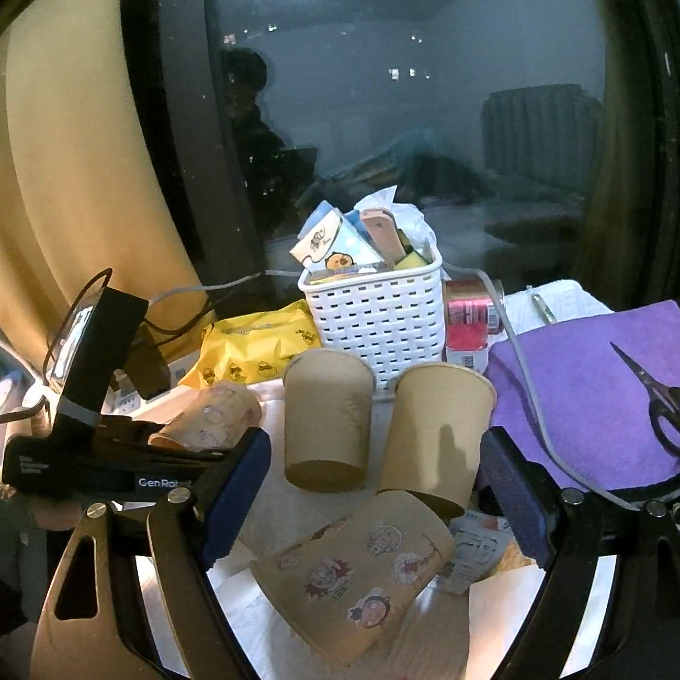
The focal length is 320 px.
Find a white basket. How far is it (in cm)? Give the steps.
Position in the image: (386, 319)
Edge pixels: (320, 335), (442, 307)
Span in the image = sqrt((442 - 320)**2 + (335 - 307)**2) = 125 px
Real span ~ 9.1 cm
Distance from the camera = focal length * real span / span in the image = 320 * 9.1 / 125 = 23.3 cm
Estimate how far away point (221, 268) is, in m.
0.31
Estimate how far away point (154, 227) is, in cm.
23.8
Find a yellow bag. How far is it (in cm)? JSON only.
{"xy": [253, 348], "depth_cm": 26.4}
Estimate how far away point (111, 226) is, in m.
0.22
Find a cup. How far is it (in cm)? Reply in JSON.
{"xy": [346, 581], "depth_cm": 10.4}
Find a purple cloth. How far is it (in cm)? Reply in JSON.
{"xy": [593, 402], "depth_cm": 18.4}
